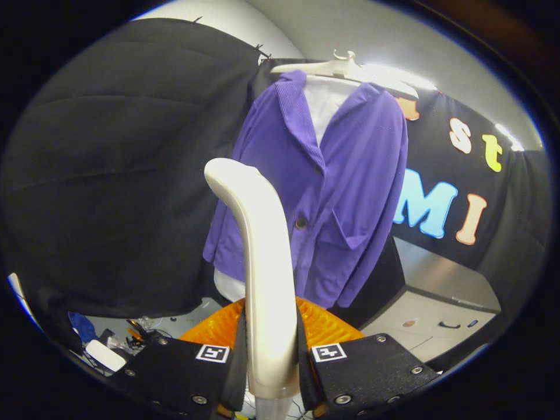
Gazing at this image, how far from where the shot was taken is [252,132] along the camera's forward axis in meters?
0.363

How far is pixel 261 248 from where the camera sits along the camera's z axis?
11.5 centimetres

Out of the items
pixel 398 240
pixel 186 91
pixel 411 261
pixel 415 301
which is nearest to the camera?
pixel 415 301

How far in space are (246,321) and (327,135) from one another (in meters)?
0.353

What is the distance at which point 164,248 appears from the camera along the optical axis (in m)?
0.819

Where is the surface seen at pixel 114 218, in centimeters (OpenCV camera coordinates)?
(-69.4, 3.1, 57.8)

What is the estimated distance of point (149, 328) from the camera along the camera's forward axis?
2.666 ft

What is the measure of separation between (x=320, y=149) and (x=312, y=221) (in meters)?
0.155

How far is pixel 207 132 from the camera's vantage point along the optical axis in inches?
30.98

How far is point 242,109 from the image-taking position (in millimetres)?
873

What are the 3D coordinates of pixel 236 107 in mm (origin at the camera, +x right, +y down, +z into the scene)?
(-216, -616, 840)

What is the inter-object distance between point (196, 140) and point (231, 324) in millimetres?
874

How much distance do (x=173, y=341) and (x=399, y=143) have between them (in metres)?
0.432

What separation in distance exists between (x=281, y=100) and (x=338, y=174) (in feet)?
0.658

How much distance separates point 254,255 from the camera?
0.375 ft

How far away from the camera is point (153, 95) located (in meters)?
0.497

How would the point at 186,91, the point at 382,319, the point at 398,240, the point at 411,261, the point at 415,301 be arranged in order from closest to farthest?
1. the point at 415,301
2. the point at 382,319
3. the point at 411,261
4. the point at 398,240
5. the point at 186,91

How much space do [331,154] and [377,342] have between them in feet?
1.083

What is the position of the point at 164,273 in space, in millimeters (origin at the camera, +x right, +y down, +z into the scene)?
(-629, 398, 856)

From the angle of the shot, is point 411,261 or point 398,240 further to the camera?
point 398,240

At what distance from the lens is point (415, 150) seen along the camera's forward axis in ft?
2.306

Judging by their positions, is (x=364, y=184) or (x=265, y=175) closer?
(x=364, y=184)
